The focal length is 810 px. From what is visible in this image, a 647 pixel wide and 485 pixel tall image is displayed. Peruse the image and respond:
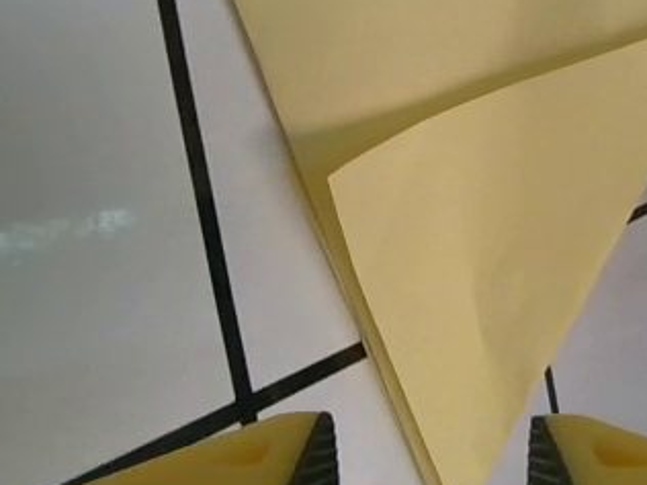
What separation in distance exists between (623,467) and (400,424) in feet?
0.356

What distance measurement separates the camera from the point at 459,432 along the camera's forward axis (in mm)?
184

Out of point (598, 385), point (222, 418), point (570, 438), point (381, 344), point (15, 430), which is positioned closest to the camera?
point (570, 438)

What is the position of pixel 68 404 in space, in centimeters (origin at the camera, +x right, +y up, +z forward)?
(-3.8, -2.4, 13.1)

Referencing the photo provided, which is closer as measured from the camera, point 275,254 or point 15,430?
point 15,430

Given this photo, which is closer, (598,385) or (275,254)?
(275,254)

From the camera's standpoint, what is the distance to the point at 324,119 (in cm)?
16.5

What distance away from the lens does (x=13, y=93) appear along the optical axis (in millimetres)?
126

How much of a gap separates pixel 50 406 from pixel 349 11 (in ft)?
0.313

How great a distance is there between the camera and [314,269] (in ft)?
0.545

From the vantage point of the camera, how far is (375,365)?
178mm

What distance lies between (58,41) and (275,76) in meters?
0.043

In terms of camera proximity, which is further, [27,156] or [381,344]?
[381,344]

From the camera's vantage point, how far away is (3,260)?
4.90 inches

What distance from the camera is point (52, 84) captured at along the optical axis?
0.130 meters

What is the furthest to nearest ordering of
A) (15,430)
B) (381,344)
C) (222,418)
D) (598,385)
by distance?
1. (598,385)
2. (381,344)
3. (222,418)
4. (15,430)

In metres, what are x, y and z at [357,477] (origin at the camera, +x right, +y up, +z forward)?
(0.007, -0.048, 0.172)

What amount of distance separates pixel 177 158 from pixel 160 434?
0.046 meters

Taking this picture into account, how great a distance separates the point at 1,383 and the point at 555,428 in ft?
0.264

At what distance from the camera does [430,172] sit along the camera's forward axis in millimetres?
173

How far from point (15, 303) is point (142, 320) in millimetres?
21

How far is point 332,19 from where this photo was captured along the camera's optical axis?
167 millimetres

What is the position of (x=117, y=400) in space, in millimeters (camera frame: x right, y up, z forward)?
(-32, -25, 137)
